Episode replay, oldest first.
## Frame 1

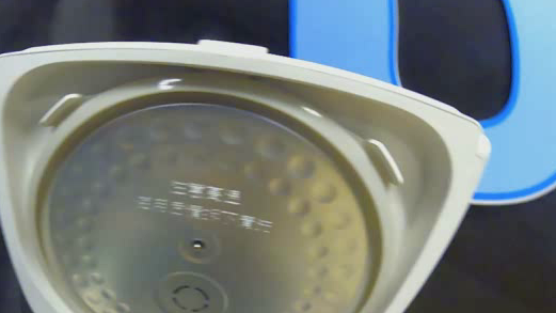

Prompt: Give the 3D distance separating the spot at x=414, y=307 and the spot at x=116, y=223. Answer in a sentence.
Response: The Euclidean distance from the spot at x=414, y=307 to the spot at x=116, y=223 measures 327 mm.

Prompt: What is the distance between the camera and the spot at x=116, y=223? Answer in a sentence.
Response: From the viewpoint of this photo, the spot at x=116, y=223 is 148 mm away.

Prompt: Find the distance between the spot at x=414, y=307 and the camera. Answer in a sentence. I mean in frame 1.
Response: The z-distance from the camera to the spot at x=414, y=307 is 327 mm.

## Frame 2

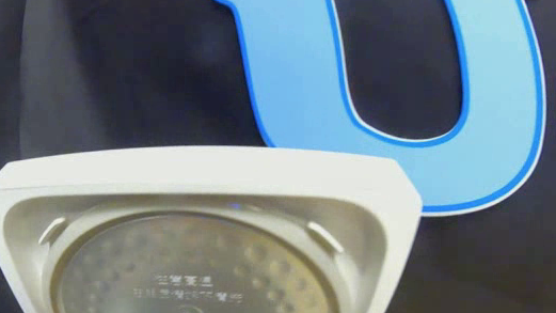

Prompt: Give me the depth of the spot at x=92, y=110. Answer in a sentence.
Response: The spot at x=92, y=110 appears at a camera distance of 470 mm.

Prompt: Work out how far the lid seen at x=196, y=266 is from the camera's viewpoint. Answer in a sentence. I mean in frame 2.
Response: The lid seen at x=196, y=266 has a depth from the camera of 161 mm.

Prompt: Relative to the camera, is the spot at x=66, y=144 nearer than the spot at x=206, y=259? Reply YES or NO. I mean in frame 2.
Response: NO

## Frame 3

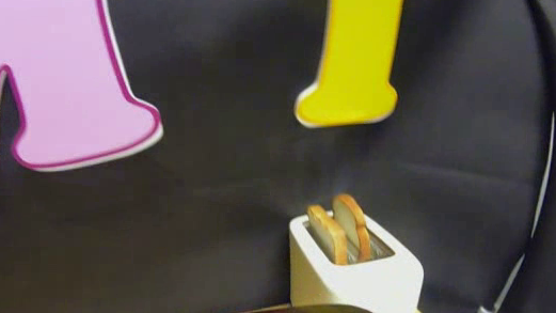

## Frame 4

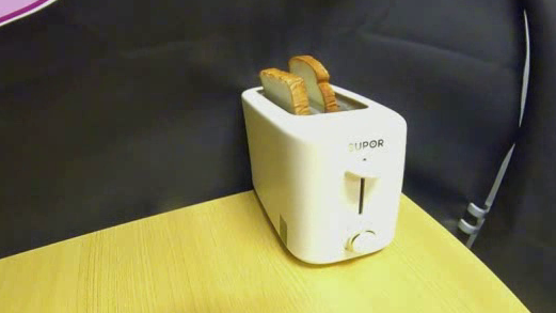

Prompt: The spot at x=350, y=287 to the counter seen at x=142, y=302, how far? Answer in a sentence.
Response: Going straight from the spot at x=350, y=287 to the counter seen at x=142, y=302 covers 215 mm.

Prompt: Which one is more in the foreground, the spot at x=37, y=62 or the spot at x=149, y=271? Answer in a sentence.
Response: Looking at the spot at x=37, y=62 and the spot at x=149, y=271, the camera sits closer to the spot at x=37, y=62.

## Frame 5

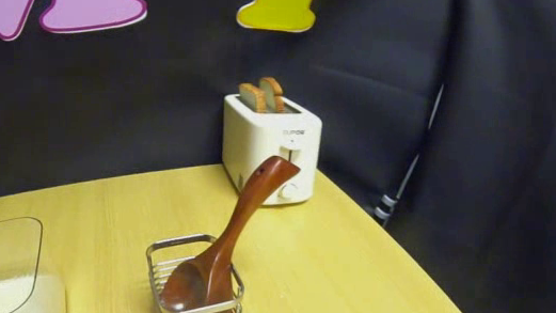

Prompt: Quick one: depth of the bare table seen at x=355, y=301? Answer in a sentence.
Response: The bare table seen at x=355, y=301 appears at a camera distance of 388 mm.

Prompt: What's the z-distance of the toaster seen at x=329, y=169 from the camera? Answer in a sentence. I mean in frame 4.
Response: The camera is separated from the toaster seen at x=329, y=169 by 288 mm.

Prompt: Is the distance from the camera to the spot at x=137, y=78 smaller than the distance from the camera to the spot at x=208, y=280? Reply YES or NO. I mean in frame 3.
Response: YES

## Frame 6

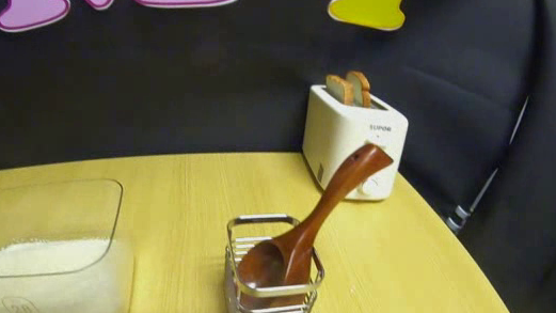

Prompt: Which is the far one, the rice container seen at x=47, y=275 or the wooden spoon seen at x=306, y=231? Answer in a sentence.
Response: In terms of distance to the camera, between the rice container seen at x=47, y=275 and the wooden spoon seen at x=306, y=231 the larger belongs to the wooden spoon.

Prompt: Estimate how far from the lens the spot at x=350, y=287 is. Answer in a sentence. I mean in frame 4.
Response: The camera is separated from the spot at x=350, y=287 by 318 mm.

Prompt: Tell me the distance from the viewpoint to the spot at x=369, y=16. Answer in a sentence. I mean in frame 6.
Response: The spot at x=369, y=16 appears at a camera distance of 571 mm.

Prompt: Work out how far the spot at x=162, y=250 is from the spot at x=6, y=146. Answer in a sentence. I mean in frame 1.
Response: In the real scene, the spot at x=162, y=250 and the spot at x=6, y=146 are separated by 97 mm, point to point.

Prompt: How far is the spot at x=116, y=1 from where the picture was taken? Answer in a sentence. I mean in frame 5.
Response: The camera depth at the spot at x=116, y=1 is 418 mm.

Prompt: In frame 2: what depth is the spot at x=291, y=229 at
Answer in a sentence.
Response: The spot at x=291, y=229 appears at a camera distance of 157 mm.

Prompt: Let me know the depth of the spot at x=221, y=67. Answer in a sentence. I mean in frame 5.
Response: The picture puts the spot at x=221, y=67 at a depth of 601 mm.

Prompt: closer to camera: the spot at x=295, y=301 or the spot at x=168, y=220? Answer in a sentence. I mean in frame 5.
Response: Of the spot at x=295, y=301 and the spot at x=168, y=220, the lower depth value goes to the spot at x=295, y=301.

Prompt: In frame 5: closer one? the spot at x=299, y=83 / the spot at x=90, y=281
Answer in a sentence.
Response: Looking at the spot at x=299, y=83 and the spot at x=90, y=281, what sits nearer the lens is the spot at x=90, y=281.

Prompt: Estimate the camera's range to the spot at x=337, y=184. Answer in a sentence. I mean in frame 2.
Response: From where the picture was taken, the spot at x=337, y=184 is about 147 mm away.

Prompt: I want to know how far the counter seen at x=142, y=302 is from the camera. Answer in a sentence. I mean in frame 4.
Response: The counter seen at x=142, y=302 is at a depth of 296 mm.

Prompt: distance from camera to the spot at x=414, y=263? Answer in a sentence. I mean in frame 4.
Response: The range from the camera to the spot at x=414, y=263 is 350 mm.

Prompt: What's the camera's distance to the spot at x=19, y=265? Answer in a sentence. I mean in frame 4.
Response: The distance from the camera to the spot at x=19, y=265 is 343 mm.

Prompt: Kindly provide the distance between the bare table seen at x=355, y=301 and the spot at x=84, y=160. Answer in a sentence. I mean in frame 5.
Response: The straight-line distance between the bare table seen at x=355, y=301 and the spot at x=84, y=160 is 526 mm.

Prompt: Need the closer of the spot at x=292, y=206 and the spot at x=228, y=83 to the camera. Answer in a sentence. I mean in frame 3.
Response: Of the spot at x=292, y=206 and the spot at x=228, y=83, the lower depth value goes to the spot at x=228, y=83.

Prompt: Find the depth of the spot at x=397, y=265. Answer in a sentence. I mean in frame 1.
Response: From the lens, the spot at x=397, y=265 is about 153 mm away.

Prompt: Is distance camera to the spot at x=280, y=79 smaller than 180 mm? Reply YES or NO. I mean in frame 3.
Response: NO

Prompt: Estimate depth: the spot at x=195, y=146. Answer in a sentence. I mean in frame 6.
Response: In camera coordinates, the spot at x=195, y=146 has a depth of 655 mm.

